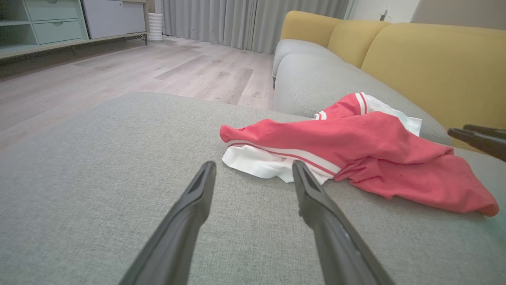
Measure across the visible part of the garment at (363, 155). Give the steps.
True size ≈ 9.5 cm
Edge pixels: (354, 185), (378, 111)
Apparent size = √((378 − 354)² + (185 − 111)²) = 78 px
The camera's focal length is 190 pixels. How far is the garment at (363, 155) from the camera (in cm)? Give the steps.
Distance from the camera = focal length × true size / apparent size = 190 × 9.5 / 78 = 23.1 cm
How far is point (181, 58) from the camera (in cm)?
216.0
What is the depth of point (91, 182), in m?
0.20
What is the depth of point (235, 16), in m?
3.11
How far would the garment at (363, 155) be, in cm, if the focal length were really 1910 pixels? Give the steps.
Distance from the camera = focal length × true size / apparent size = 1910 × 9.5 / 78 = 232.6 cm
